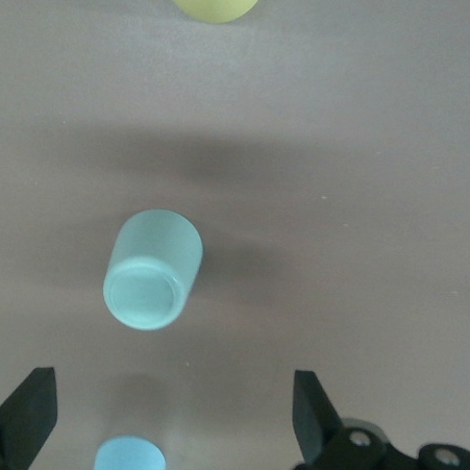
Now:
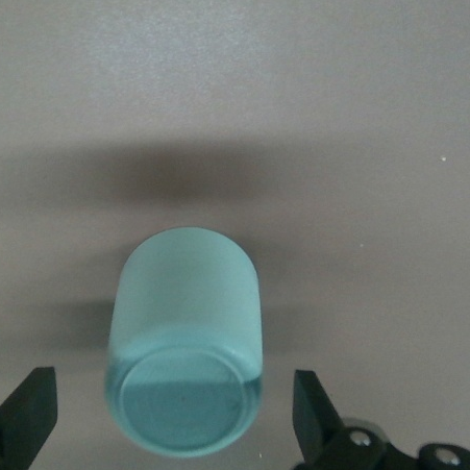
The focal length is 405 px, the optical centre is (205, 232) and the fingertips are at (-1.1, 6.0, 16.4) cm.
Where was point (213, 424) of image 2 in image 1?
[156, 312]
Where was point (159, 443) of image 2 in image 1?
[126, 318]
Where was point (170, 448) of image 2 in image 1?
[131, 322]
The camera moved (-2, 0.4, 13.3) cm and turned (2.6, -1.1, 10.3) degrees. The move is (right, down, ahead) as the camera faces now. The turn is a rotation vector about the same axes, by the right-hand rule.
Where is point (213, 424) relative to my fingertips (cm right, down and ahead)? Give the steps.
In image 1: (156, 312)
Lens distortion: small
With the camera's turn undone = (156, 312) rotated by (-2.6, 1.1, -10.3) degrees = (180, 338)
Disparity in y = 338 - 424 = -86 px
Pixels from centre = 338 - 232 = 106 px
Depth = (focal length * move down - pixels from centre * move ahead) / disparity = (405 * 0.4 - 106 * 13.3) / (-86) = (162 - 1409.8) / (-86) = -1247.8 / (-86) = 14.5 cm
Right of the camera = (x - centre x) * depth / focal length = (213 - 205) * 14.5 / 405 = 0.3 cm
Down from the camera = (y - centre y) * depth / focal length = (424 - 232) * 14.5 / 405 = 6.9 cm
From the fingertips = (right, down, depth) - fingertips = (0.3, 6.9, 14.5) - (-1.1, 6.0, 16.4) = (1.4, 0.9, -1.9) cm
Between the fingers? yes
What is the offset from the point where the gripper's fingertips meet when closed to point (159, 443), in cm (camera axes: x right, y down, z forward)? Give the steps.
In image 1: (126, 318)
Lens distortion: small
With the camera's turn undone = (126, 318) rotated by (-2.6, 1.1, -10.3) degrees = (152, 349)
Disparity in y = 349 - 443 = -94 px
Pixels from centre = 349 - 232 = 117 px
Depth = (focal length * move down - pixels from centre * move ahead) / disparity = (405 * 0.4 - 117 * 13.3) / (-94) = (162 - 1556.1) / (-94) = -1394.1 / (-94) = 14.8 cm
Right of the camera = (x - centre x) * depth / focal length = (159 - 205) * 14.8 / 405 = -1.7 cm
Down from the camera = (y - centre y) * depth / focal length = (443 - 232) * 14.8 / 405 = 7.7 cm
From the fingertips = (right, down, depth) - fingertips = (-1.7, 7.7, 14.8) - (-1.1, 6.0, 16.4) = (-0.6, 1.7, -1.6) cm
Between the fingers? maybe
